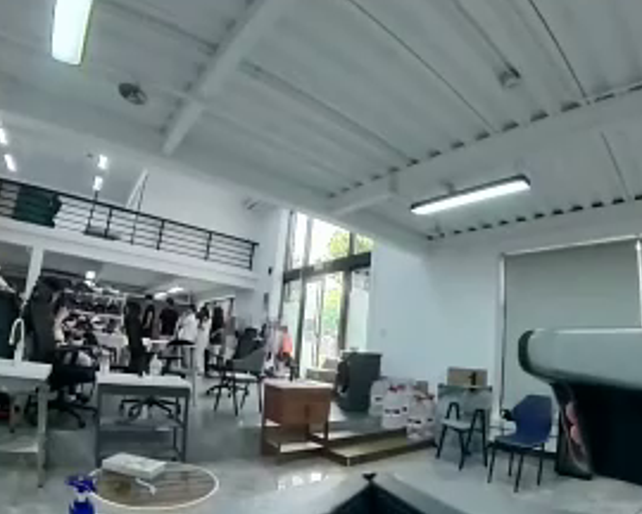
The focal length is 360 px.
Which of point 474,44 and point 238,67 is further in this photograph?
point 238,67

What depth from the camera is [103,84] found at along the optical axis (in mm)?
2461

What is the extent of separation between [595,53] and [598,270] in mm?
2778

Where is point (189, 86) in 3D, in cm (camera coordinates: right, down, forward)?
(-97.3, -126.0, 251.8)

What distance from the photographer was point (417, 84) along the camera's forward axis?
7.424 ft

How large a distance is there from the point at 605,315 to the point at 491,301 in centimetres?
139.9

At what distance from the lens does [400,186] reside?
3.420 metres

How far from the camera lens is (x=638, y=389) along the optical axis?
138 mm

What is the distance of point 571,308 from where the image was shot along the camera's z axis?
3597 mm

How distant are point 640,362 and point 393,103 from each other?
2.650m

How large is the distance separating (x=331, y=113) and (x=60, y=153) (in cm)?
543.7

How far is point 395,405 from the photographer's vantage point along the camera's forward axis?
4.278 meters

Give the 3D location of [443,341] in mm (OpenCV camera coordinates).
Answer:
(1669, 1138, 4607)

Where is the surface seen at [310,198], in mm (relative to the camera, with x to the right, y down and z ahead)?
(-120, -644, 3967)

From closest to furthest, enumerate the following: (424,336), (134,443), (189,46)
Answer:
1. (189,46)
2. (134,443)
3. (424,336)

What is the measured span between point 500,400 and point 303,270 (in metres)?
3.295

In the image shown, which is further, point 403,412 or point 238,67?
point 403,412

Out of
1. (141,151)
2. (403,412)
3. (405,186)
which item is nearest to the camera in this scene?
(141,151)

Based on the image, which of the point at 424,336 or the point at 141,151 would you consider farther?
the point at 424,336

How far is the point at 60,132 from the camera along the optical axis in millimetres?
2601

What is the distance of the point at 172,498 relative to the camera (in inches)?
50.98

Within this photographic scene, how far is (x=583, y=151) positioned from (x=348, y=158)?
2076 millimetres

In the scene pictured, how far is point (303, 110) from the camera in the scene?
2685mm
